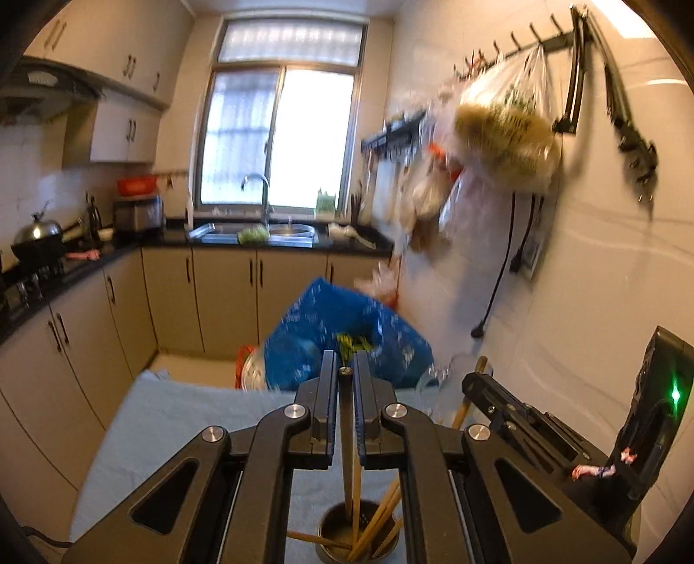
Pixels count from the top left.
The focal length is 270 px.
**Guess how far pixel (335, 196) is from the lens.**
around 184.2 centimetres

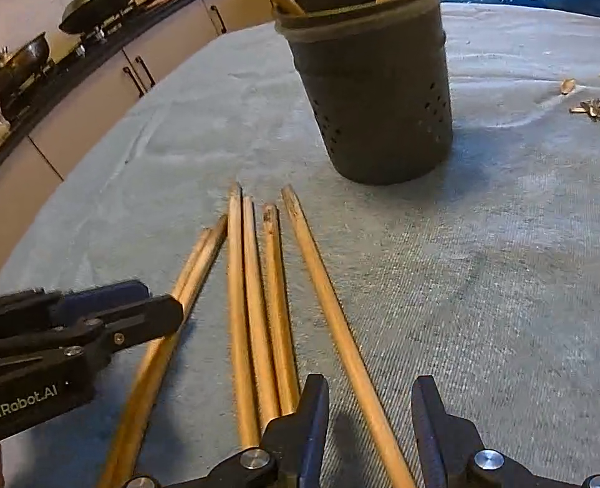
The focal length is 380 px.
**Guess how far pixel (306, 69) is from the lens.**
around 16.3 centimetres

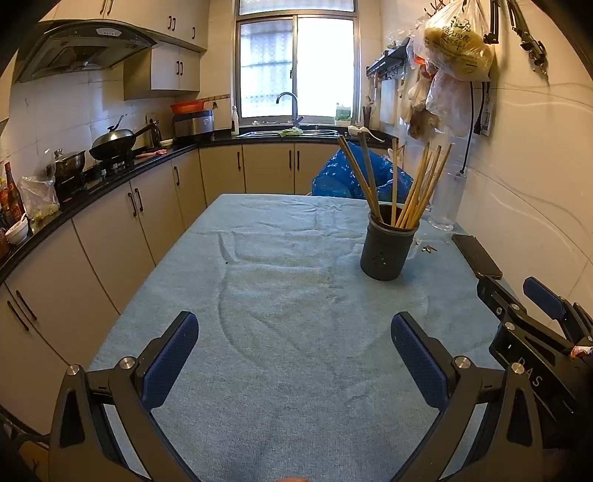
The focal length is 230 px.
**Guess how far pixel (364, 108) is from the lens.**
around 158.6 centimetres

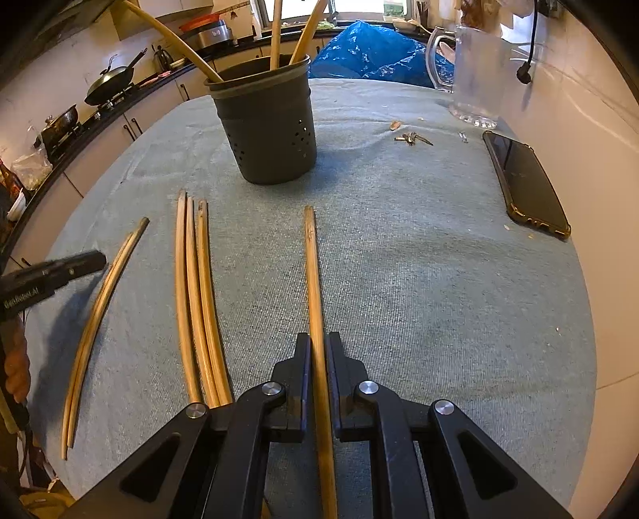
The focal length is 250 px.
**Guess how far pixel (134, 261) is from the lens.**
around 17.6 centimetres

